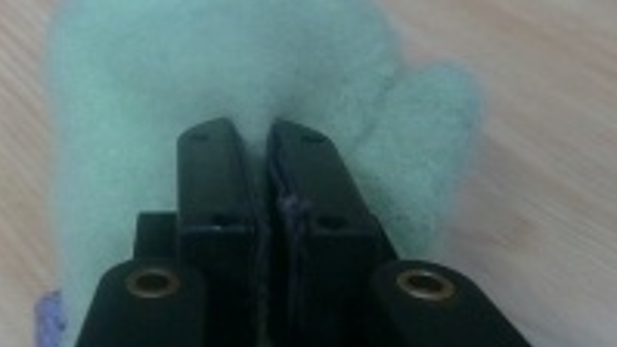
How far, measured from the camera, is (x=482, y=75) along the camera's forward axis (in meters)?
0.167

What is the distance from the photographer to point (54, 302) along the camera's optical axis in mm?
133

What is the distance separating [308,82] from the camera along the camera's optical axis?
13.3cm

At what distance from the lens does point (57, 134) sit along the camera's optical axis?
14.8 cm

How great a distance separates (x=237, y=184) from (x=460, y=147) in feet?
0.251

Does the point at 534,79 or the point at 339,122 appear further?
the point at 534,79

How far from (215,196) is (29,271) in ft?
0.254

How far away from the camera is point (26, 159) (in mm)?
148

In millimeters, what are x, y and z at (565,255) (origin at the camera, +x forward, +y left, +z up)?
(152, -52, -17)

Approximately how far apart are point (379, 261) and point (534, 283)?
8.0 centimetres

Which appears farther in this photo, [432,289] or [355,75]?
[355,75]

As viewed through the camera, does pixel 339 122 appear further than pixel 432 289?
Yes

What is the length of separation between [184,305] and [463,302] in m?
0.028

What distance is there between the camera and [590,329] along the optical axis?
146 millimetres

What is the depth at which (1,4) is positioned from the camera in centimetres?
16.3

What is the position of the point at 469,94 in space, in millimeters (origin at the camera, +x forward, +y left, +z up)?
(160, -35, 18)

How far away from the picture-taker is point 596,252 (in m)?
0.153

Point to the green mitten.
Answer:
(224, 69)
